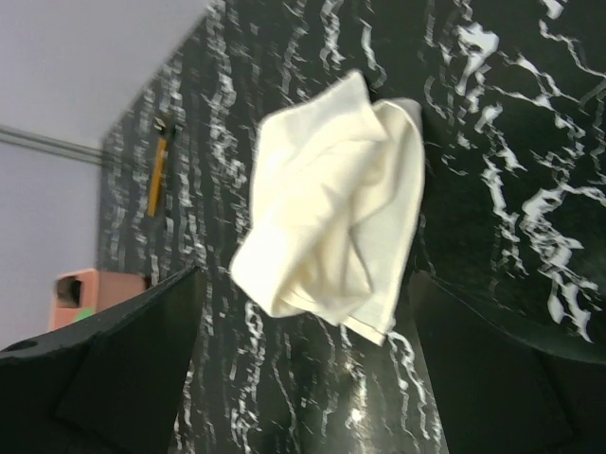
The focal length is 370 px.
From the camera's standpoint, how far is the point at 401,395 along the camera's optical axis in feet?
0.963

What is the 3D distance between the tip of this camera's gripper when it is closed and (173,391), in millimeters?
61

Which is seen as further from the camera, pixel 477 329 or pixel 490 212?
pixel 490 212

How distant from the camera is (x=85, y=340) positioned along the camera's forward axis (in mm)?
78

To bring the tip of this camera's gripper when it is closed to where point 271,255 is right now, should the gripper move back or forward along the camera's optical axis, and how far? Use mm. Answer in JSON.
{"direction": "forward", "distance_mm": 150}

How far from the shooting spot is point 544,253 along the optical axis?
23.8 centimetres

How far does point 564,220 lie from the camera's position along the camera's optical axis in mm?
233

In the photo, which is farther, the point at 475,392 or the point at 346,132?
the point at 346,132

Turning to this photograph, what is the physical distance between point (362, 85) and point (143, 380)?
12.79 inches

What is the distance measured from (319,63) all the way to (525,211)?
271 millimetres

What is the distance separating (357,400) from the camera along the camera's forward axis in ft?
1.051

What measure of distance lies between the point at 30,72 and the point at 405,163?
0.742 metres

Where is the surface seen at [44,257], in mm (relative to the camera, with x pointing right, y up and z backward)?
(-575, -59, -805)

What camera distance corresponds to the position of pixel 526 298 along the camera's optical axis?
242 millimetres

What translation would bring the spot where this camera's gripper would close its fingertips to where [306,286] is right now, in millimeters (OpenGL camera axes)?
(1, -26, -157)

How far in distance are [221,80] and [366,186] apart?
1.148ft

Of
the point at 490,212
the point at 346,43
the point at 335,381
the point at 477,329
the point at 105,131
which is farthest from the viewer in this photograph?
the point at 105,131

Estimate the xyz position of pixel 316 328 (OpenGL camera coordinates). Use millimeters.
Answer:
(10, -96, -363)

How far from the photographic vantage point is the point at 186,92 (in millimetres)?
631

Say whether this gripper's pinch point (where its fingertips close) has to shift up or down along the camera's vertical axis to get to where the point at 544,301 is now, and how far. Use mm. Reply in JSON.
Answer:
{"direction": "down", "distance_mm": 26}

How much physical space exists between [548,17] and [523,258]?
0.170 meters

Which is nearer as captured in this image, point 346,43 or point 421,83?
point 421,83

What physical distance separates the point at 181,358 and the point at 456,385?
90 millimetres

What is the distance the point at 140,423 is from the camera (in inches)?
3.86

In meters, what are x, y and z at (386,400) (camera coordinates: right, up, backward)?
(0.065, -0.139, -0.301)

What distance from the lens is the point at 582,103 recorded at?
235mm

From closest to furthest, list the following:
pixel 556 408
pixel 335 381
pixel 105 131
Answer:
1. pixel 556 408
2. pixel 335 381
3. pixel 105 131
